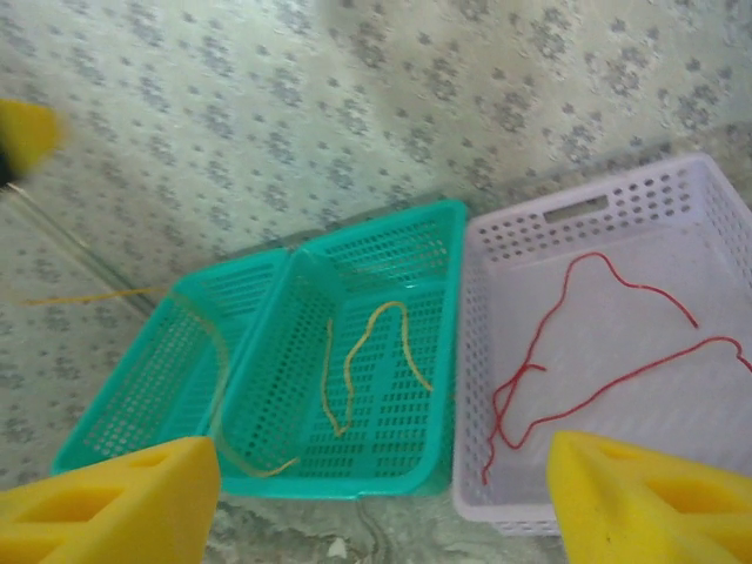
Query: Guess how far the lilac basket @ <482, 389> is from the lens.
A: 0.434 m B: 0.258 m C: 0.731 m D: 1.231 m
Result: A
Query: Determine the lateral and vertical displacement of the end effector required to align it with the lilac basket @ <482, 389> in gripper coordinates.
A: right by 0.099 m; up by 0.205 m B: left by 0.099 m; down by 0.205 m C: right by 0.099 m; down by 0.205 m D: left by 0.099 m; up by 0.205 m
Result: C
